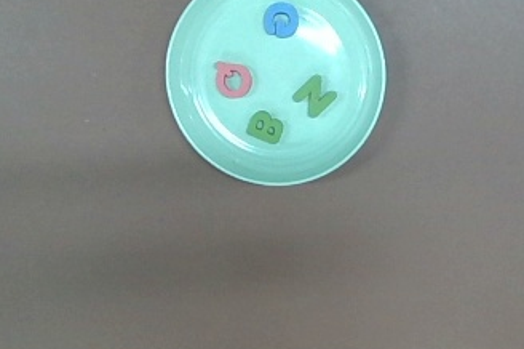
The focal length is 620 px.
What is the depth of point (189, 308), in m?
0.62
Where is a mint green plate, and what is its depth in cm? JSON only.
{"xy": [275, 55], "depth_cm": 57.4}
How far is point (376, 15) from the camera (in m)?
0.57
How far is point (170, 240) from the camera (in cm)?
60.8
